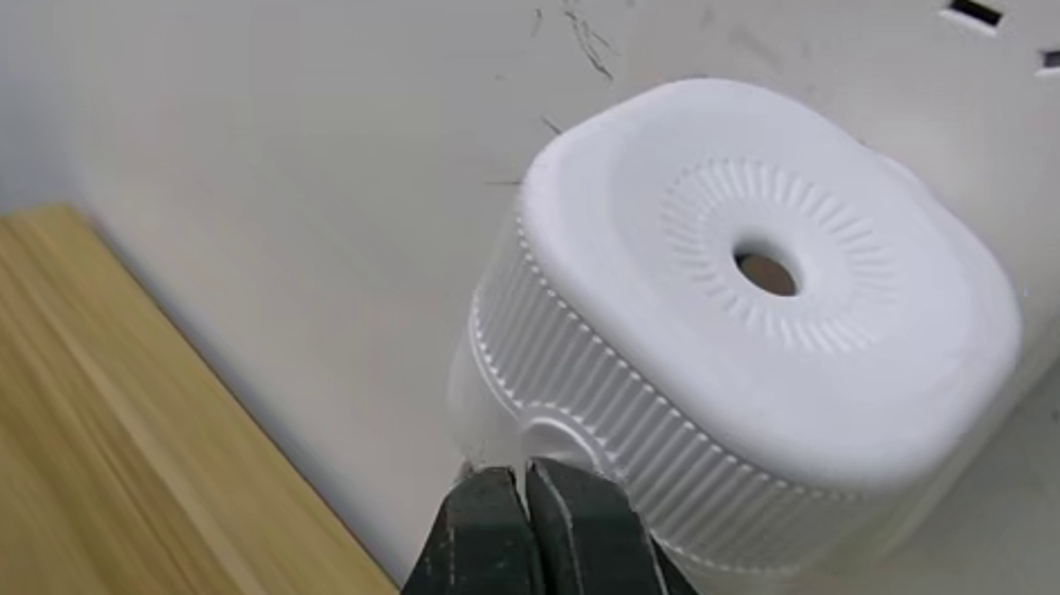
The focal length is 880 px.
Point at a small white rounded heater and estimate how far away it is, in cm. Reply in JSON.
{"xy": [735, 315], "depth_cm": 9.7}
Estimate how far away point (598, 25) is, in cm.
18.6
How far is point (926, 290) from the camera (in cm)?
10.3
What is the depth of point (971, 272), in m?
0.105
